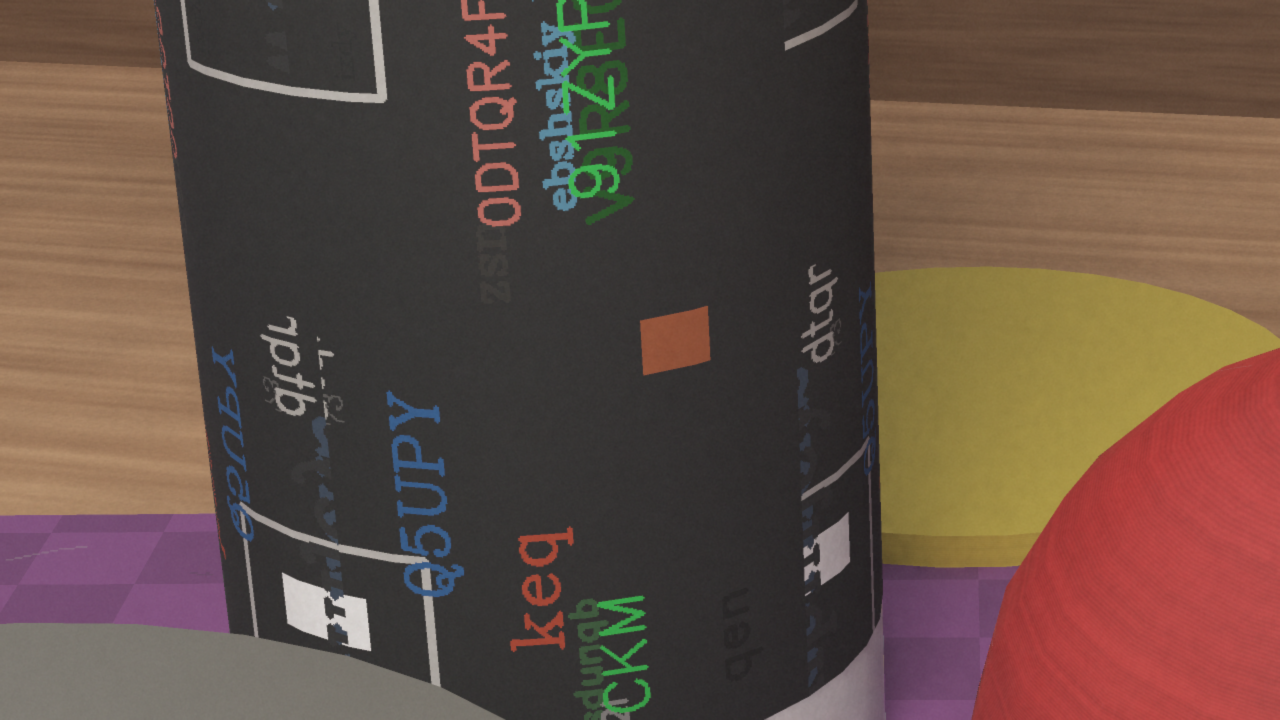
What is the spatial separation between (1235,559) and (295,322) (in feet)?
0.320

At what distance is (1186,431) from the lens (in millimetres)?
213

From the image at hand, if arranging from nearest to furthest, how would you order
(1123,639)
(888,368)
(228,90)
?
(1123,639)
(228,90)
(888,368)

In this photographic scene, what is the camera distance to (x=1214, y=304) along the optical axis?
399 millimetres

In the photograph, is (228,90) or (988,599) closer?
(228,90)

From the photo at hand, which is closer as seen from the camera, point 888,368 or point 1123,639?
point 1123,639

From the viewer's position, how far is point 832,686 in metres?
0.285

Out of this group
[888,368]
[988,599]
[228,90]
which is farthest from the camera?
[888,368]

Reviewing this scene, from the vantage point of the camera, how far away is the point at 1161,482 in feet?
0.683

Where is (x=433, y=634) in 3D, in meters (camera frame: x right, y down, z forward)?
(-0.019, 0.025, 0.269)

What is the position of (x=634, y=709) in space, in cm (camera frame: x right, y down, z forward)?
(-0.1, 3.2, 27.1)

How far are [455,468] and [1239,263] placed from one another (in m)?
0.195

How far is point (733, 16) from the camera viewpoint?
0.828 feet

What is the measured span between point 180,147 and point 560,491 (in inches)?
1.89

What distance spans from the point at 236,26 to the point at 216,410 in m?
0.042

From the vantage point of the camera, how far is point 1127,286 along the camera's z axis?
40.7cm

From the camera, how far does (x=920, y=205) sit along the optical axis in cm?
45.6

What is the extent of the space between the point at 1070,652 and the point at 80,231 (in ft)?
0.948

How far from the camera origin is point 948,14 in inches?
22.31

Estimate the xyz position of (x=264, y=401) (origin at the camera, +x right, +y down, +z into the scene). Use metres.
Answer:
(-0.034, 0.004, 0.270)

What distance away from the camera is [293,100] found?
25.3 centimetres

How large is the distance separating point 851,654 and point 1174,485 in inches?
3.34
